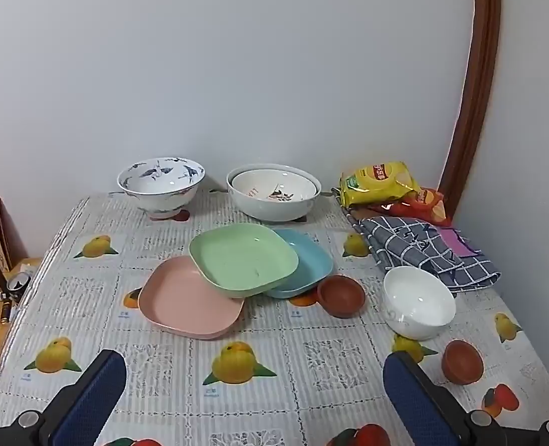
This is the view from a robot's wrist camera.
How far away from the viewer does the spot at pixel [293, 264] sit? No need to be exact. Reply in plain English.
Relative to the camera, the spot at pixel [293, 264] sits at a depth of 43 cm.

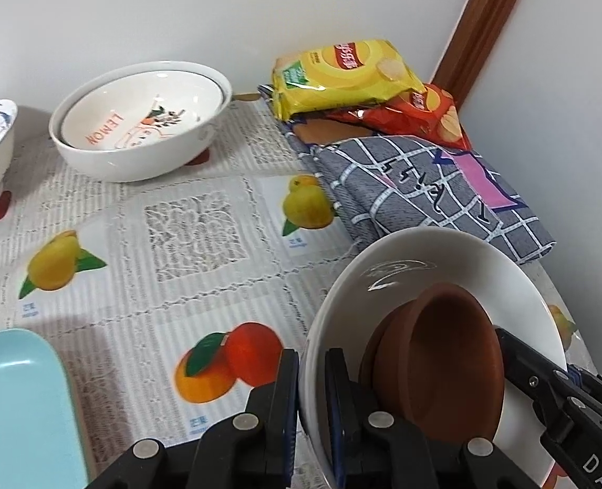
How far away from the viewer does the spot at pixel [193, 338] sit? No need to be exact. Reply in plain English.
Relative to the camera, the spot at pixel [193, 338] sits at a depth of 22 cm.

